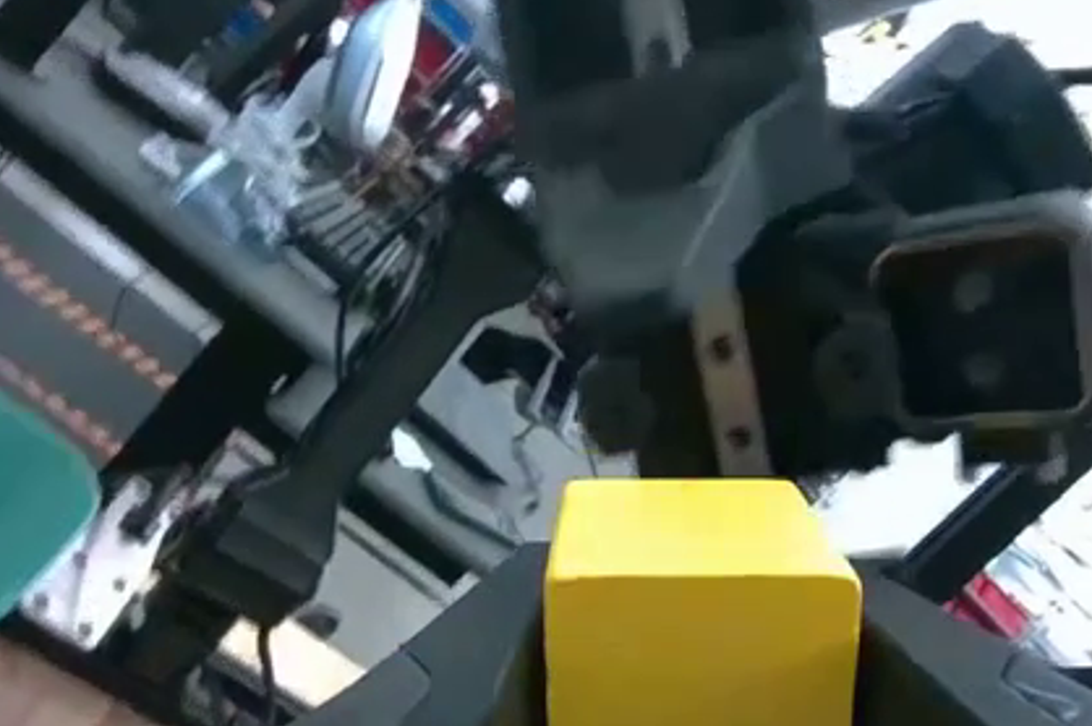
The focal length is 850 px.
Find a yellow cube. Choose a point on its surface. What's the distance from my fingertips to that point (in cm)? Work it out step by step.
Where the fingertips would meet: pixel (684, 579), depth ≈ 11.0 cm
Yellow cube: pixel (698, 578), depth ≈ 7.6 cm
Ahead = object depth − fingertip depth = 7.6 − 11.0 = -3.4 cm
Right of the fingertips ≈ -0.2 cm
Down from the fingertips ≈ -0.6 cm
Distance = √(ahead² + right² + down²) = √((-3.4)² + (-0.2)² + (-0.6)²) = 3.5 cm
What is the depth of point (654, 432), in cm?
19.5
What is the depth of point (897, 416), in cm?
19.1
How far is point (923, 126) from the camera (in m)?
0.225
